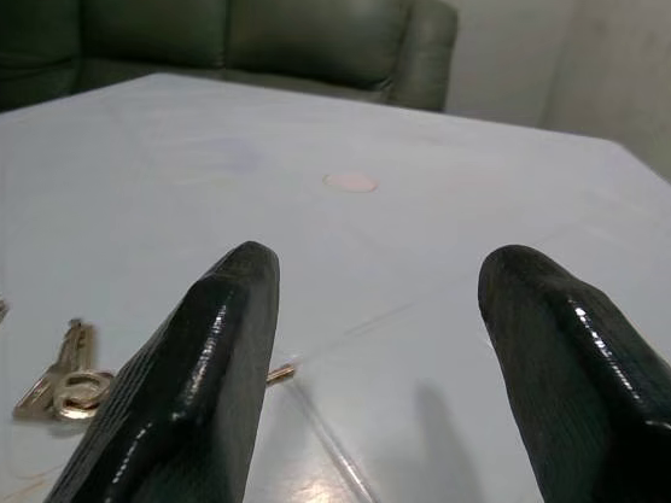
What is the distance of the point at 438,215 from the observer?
421 mm

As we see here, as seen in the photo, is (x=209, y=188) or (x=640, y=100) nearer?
(x=209, y=188)

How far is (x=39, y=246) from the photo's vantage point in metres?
0.30

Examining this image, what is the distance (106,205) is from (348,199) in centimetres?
19.1

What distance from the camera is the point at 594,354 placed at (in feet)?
0.21

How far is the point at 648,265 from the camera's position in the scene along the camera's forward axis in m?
0.39

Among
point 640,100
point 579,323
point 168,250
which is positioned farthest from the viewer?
point 640,100

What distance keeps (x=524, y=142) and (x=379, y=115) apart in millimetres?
226

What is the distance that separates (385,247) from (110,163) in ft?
0.85

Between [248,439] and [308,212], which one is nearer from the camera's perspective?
[248,439]

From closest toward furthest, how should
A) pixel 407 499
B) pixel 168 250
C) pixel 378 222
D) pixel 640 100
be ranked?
pixel 407 499 → pixel 168 250 → pixel 378 222 → pixel 640 100

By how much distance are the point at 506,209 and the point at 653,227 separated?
145 mm

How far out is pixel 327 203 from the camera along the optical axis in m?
0.41

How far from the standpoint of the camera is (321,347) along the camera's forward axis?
0.25 metres

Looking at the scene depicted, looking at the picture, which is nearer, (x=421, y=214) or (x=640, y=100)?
(x=421, y=214)

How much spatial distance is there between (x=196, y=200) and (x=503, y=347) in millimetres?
332

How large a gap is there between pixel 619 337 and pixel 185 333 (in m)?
0.06

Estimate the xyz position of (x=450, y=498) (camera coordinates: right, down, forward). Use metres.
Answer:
(0.042, 0.091, 0.182)

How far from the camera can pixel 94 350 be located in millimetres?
224

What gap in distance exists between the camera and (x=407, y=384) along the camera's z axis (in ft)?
0.76

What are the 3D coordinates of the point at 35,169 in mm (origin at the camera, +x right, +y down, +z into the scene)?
(-243, -67, 400)

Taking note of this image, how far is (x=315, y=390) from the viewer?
0.730 feet

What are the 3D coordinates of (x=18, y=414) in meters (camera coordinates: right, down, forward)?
(-0.120, 0.062, 0.190)
